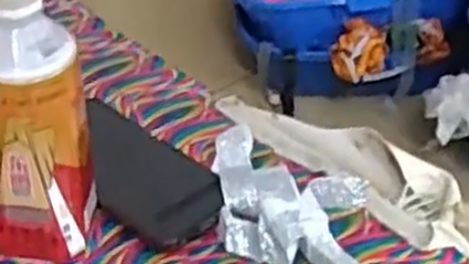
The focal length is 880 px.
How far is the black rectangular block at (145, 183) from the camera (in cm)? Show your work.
Edge pixels: (87, 120), (222, 206)
Physical span ≈ 11.3 cm
Span in pixels = √((222 − 87)² + (206 − 120)²) = 160 px
Distance from the camera = focal length × physical span / span in pixels = 880 × 11.3 / 160 = 62.1 cm
